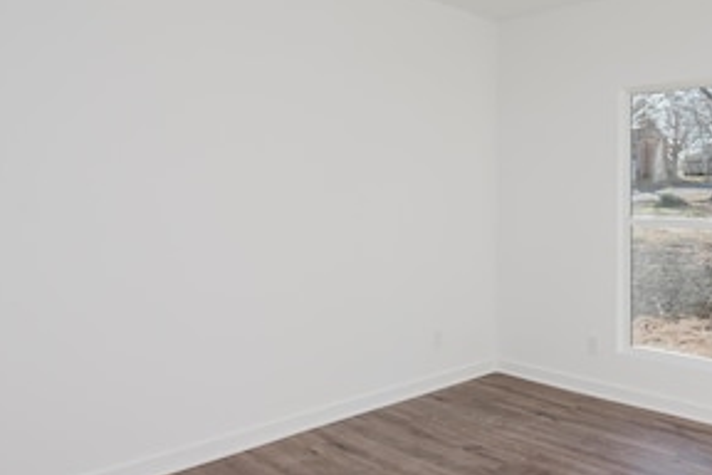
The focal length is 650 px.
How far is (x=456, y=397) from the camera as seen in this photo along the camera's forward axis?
4.26 meters

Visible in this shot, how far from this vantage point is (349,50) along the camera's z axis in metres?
3.91

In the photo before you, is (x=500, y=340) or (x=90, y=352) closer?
(x=90, y=352)

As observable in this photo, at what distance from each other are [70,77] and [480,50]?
8.99ft

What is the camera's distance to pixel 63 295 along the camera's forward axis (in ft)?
10.1

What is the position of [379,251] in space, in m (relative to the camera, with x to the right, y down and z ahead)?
(0.18, 0.08, 4.13)

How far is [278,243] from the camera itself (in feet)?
12.1

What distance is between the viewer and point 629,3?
12.6 ft

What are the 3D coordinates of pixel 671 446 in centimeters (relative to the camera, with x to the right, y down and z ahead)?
(166, 110, 325)

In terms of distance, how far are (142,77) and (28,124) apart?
0.51 metres

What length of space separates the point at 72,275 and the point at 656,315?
127 inches

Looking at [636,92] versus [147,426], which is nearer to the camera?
[147,426]

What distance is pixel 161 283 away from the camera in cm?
332

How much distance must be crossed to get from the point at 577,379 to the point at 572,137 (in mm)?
1643

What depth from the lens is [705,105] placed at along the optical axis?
143 inches

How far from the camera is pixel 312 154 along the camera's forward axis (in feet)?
12.4

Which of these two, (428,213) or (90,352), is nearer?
(90,352)

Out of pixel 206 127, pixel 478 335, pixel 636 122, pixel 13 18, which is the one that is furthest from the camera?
pixel 478 335

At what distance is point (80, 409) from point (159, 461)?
450 mm

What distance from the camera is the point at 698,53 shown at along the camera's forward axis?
139 inches

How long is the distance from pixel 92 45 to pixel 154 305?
1.19 m

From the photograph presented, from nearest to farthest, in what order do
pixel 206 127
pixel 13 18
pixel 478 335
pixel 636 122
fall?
pixel 13 18, pixel 206 127, pixel 636 122, pixel 478 335

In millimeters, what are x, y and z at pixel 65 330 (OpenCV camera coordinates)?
(-1173, 376, 3090)
